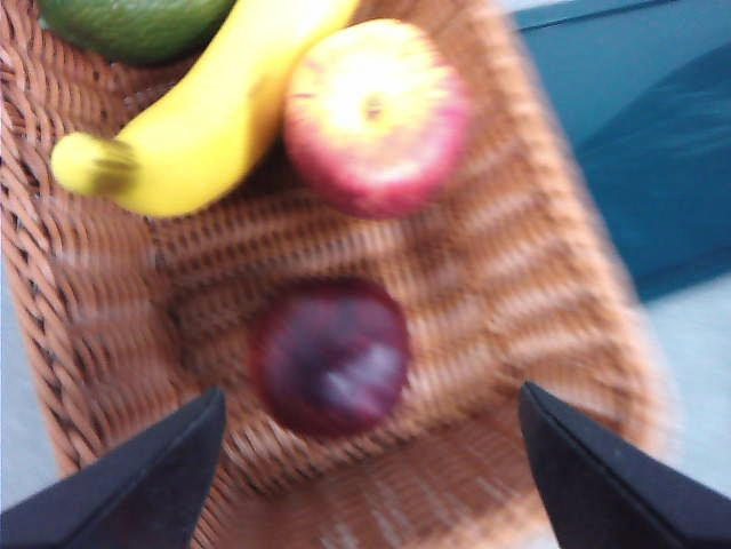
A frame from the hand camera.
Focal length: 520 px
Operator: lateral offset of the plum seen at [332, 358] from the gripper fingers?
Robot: 0.6 in to the left.
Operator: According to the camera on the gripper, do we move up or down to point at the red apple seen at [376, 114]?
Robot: Up.
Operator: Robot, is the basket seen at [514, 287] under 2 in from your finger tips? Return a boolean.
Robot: False
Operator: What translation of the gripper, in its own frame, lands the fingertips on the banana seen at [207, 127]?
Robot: 2.4 in to the left, 2.2 in up and 3.4 in forward.
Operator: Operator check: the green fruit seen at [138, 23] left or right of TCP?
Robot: Left.
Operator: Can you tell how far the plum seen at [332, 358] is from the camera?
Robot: 6.6 in.
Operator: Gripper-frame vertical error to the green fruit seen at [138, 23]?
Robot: 3.6 in up.
